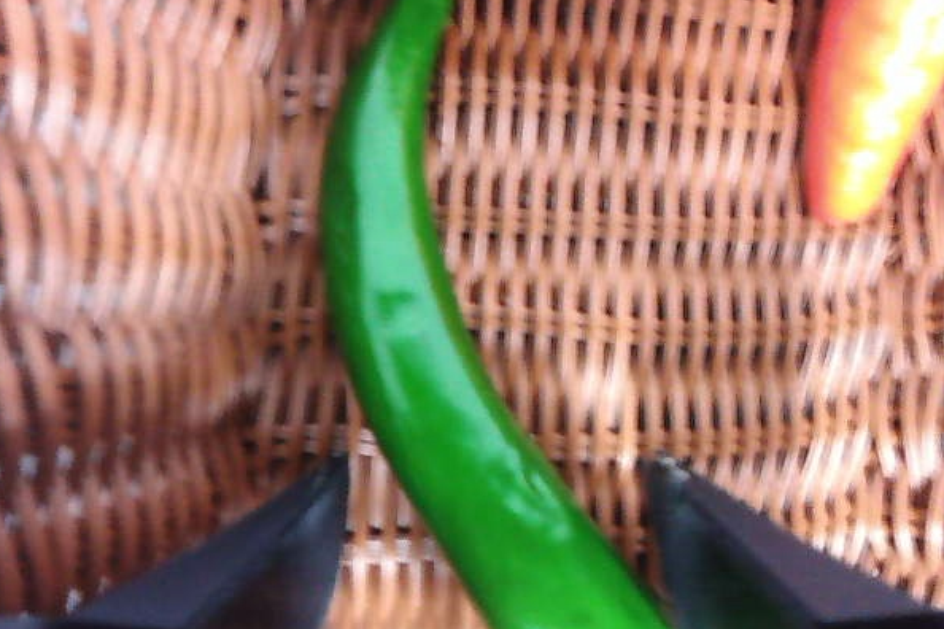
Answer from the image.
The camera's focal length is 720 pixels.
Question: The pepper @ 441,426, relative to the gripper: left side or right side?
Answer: From what I can see, left.

